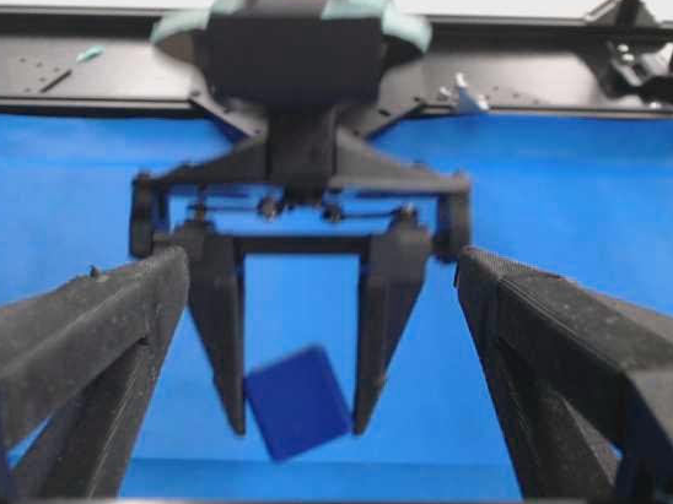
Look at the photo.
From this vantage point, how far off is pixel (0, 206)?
569 millimeters

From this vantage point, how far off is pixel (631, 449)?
91 millimeters

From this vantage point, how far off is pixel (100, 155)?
612 millimeters

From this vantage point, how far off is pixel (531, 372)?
138 millimeters

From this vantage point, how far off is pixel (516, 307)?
129 millimeters

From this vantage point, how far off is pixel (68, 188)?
586 millimeters

